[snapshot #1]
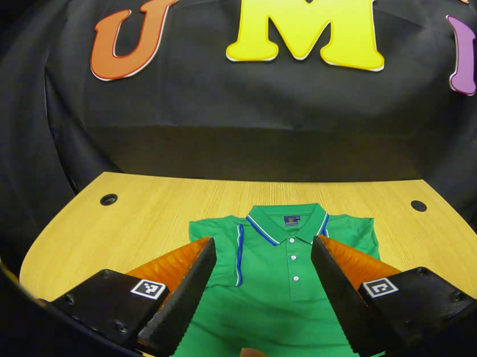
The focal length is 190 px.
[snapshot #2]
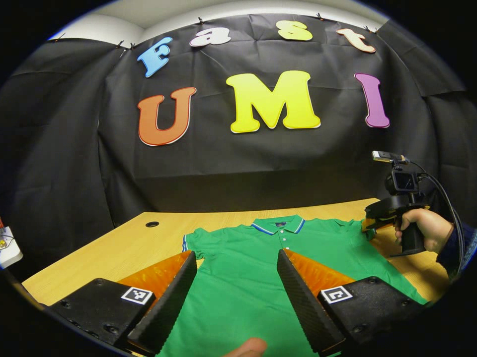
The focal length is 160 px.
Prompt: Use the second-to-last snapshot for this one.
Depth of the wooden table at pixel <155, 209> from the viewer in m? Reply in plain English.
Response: 0.440 m from the camera.

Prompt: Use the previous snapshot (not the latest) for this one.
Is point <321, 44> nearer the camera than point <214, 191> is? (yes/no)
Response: yes

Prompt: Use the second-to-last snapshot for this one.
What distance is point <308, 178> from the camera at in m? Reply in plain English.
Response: I'd estimate 0.470 m.

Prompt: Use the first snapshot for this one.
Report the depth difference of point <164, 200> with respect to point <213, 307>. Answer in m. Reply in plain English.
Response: I'd say 0.250 m.

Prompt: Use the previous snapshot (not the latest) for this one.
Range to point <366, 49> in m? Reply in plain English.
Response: It's 0.213 m away.

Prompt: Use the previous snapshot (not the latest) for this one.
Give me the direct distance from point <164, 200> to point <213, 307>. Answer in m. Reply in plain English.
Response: It's about 0.335 m.

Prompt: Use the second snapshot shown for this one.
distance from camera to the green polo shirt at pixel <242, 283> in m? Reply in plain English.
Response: The depth is 0.218 m.

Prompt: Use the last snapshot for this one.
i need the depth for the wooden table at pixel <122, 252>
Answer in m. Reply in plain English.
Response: Somewhere near 0.294 m.

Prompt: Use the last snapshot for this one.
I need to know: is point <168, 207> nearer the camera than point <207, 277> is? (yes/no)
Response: no

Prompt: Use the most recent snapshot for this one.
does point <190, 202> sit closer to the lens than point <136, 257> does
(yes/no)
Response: no

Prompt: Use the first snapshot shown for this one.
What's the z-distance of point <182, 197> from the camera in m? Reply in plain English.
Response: Close to 0.478 m.

